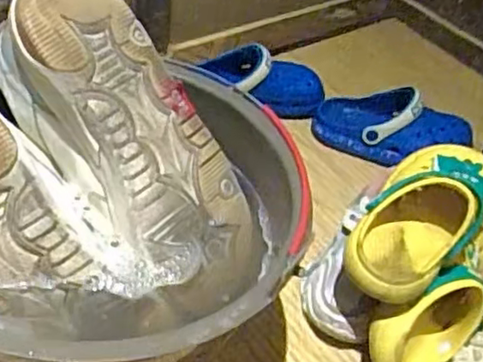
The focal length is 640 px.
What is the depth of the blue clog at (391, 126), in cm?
71.3
